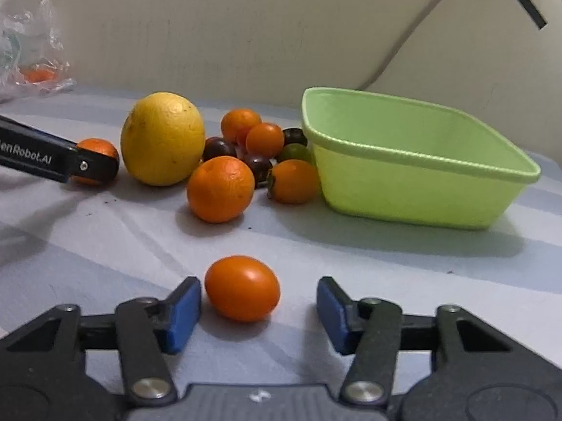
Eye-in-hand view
(1) To bring the grey striped cloth @ [412, 277] to the plumpest, should the robot move it toward the left or the right side of the image?
Solution: Left.
(2) From the camera's viewpoint, does the small orange fruit @ [242, 289] sit closer or farther than the plumpest?
Solution: Closer.
(3) in this photo, which way does the grey striped cloth @ [412, 277] have to slide to end up at the small orange fruit @ [242, 289]: right or left?
Solution: Left.
(4) Is the width of the small orange fruit @ [242, 289] shorter than 60 millimeters? Answer yes or no.
Solution: Yes.
(5) Image question: is the plumpest up or down from the grey striped cloth @ [412, 277]?
Solution: Up.
(6) Moving the small orange fruit @ [242, 289] toward the plumpest: up or down, as seen in the picture?
Solution: Up.
